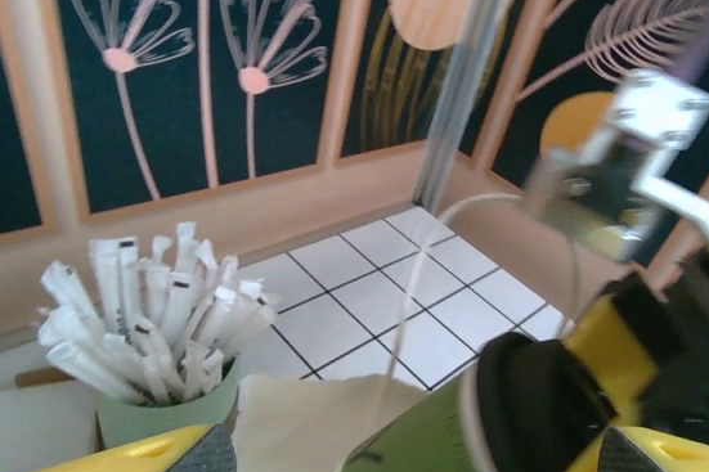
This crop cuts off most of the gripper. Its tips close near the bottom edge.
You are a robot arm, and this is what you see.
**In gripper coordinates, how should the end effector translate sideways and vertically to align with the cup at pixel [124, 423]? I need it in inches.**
8.1 to the left, 7.4 down

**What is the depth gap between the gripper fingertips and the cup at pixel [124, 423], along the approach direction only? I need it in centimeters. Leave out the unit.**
20.1

